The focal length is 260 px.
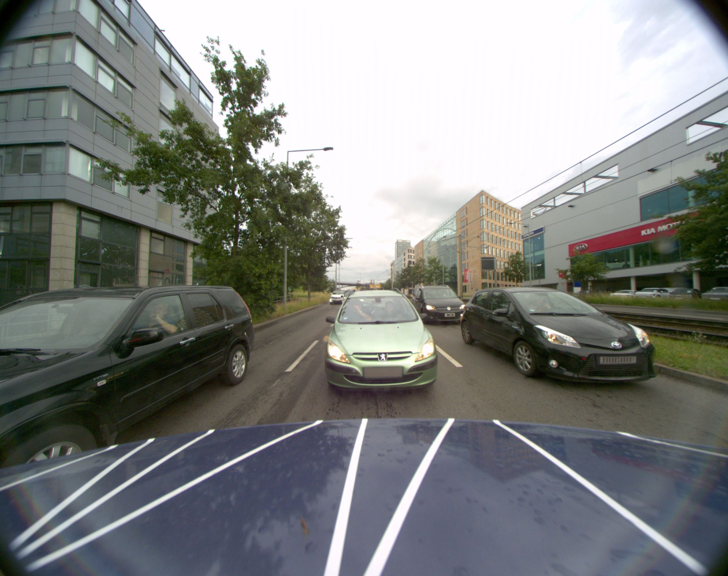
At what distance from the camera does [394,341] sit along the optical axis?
3.86m

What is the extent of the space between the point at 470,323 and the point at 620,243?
139ft

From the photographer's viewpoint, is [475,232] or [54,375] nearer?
[54,375]

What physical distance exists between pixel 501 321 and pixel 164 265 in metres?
27.1

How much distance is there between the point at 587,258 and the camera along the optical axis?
28.4m

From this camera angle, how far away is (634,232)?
106 ft

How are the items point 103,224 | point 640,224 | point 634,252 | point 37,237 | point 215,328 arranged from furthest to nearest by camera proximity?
point 634,252 → point 640,224 → point 103,224 → point 37,237 → point 215,328

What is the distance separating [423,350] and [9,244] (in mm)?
25476

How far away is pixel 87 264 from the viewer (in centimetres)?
1647

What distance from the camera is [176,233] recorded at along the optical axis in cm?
2291

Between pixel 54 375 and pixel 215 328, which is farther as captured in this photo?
pixel 215 328

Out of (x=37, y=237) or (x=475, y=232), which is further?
(x=475, y=232)

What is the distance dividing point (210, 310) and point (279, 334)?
6314mm

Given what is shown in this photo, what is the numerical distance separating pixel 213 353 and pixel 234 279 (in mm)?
9726

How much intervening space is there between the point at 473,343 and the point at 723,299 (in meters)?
32.0

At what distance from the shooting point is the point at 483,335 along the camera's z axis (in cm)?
581

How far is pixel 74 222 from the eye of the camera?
15.7m

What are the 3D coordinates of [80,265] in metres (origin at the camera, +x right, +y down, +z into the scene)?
(-17.91, -1.58, 16.07)

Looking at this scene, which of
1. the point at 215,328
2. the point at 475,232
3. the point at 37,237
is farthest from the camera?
the point at 475,232

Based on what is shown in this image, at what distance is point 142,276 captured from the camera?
20.2 meters

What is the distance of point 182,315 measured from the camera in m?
3.29

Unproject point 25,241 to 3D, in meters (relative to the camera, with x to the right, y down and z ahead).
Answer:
(-20.38, -2.94, 15.34)

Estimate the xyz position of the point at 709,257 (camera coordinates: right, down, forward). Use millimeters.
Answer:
(24998, -2391, 18589)
